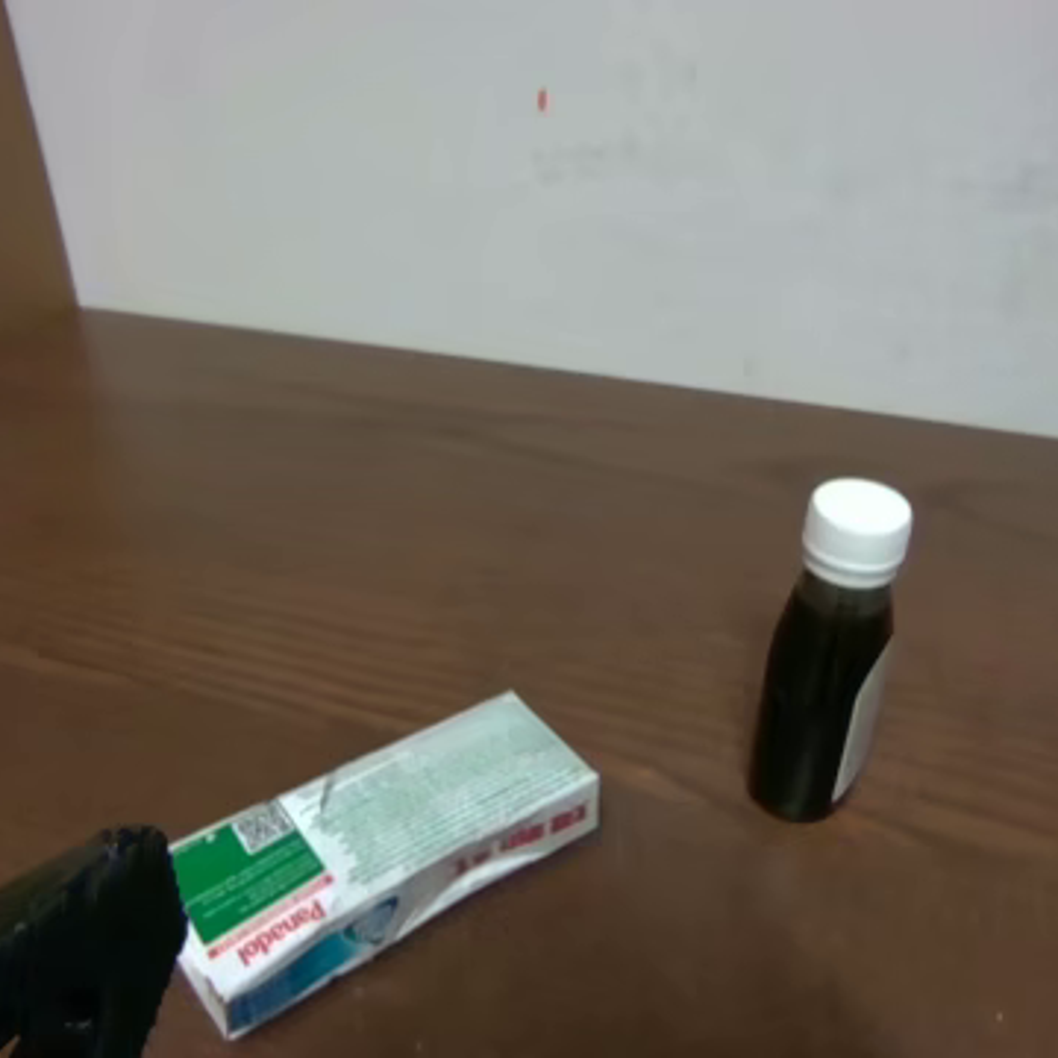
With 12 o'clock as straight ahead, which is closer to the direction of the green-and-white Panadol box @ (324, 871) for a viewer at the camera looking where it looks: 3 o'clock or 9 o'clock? 9 o'clock.
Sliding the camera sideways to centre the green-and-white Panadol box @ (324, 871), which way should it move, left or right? Left.
